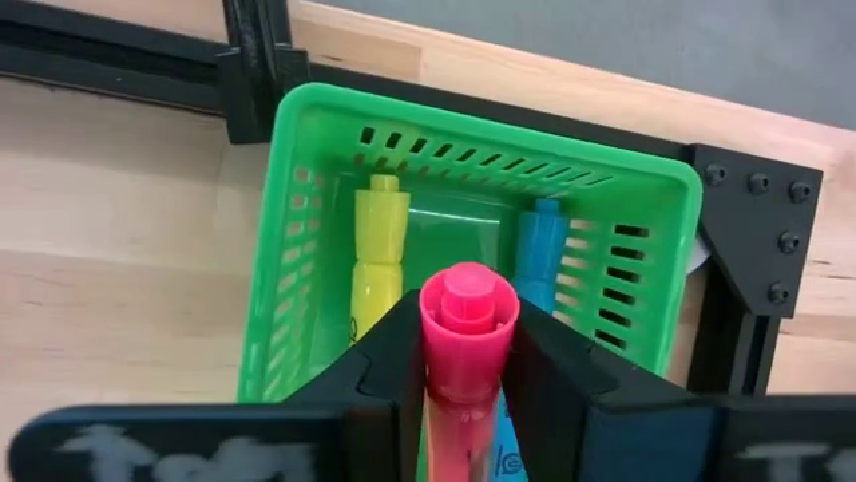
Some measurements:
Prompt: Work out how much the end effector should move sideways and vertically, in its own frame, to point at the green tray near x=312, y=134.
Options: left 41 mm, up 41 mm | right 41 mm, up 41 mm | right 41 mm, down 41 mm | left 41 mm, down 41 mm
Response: left 41 mm, up 41 mm

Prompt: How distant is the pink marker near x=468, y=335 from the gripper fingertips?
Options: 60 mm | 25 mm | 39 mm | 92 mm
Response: 25 mm

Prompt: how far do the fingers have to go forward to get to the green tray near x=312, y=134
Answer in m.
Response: 0.022 m

